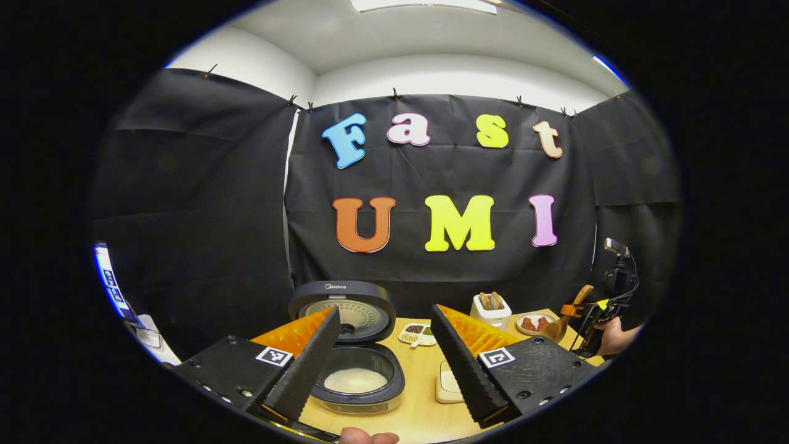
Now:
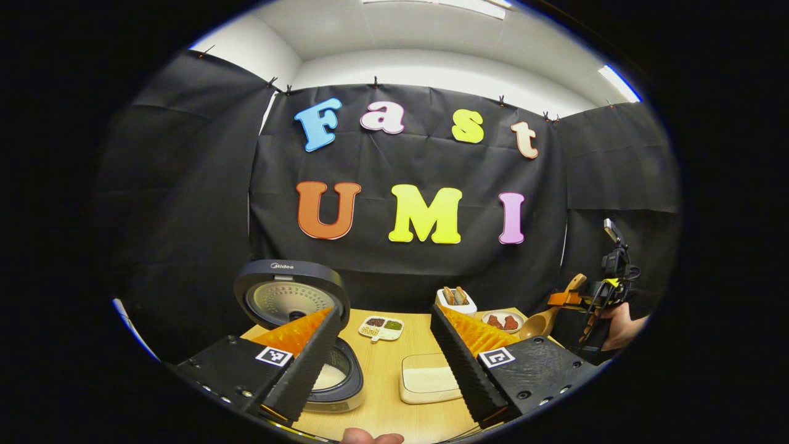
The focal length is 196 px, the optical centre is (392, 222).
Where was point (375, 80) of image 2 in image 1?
[394, 92]
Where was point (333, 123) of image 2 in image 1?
[360, 139]
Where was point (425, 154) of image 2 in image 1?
[453, 163]
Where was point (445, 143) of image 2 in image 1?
[472, 150]
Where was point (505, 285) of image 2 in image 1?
[540, 287]
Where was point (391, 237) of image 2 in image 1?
[427, 247]
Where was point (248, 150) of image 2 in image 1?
[280, 170]
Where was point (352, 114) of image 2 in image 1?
[378, 128]
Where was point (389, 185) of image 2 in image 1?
[422, 197]
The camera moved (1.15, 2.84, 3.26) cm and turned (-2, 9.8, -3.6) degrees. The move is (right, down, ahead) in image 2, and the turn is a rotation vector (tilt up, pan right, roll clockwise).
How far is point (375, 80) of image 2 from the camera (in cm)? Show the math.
Same point in image 1: (394, 92)
Lens distortion: too large to triangulate
Estimated depth: about 84.0 cm
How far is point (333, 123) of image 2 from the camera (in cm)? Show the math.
Same point in image 1: (360, 139)
Lens distortion: too large to triangulate
Estimated depth: about 85.2 cm
